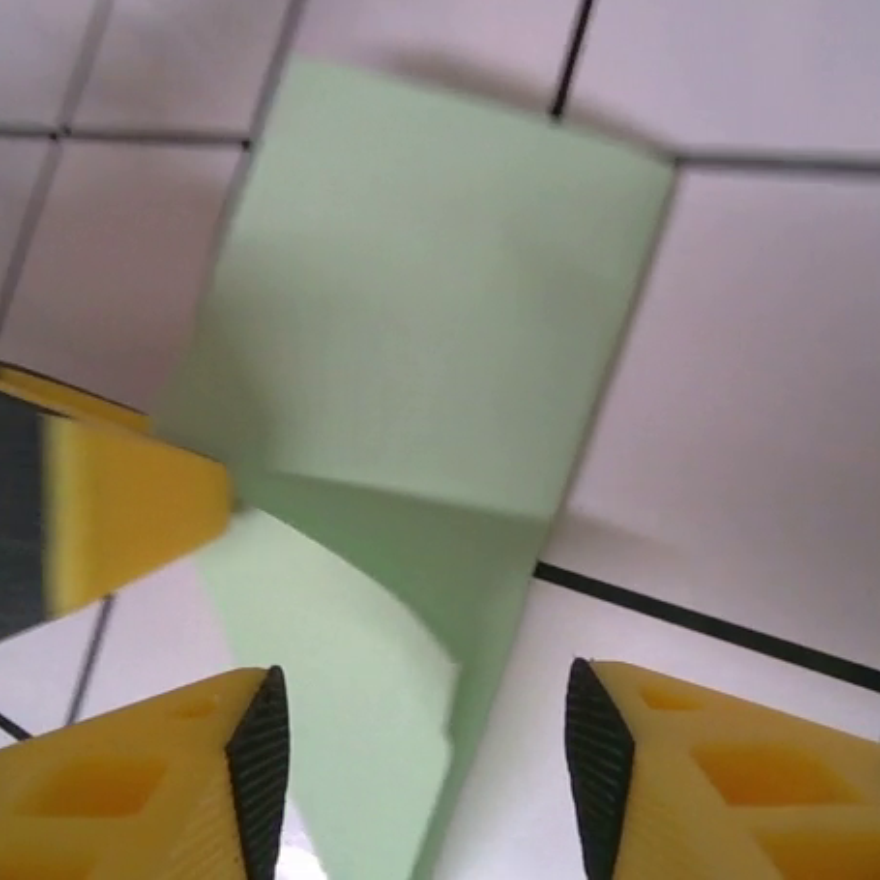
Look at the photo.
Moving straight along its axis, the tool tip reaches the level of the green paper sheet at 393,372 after 11 cm.
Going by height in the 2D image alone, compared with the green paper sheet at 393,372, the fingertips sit lower.
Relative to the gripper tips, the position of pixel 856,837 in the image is lower.
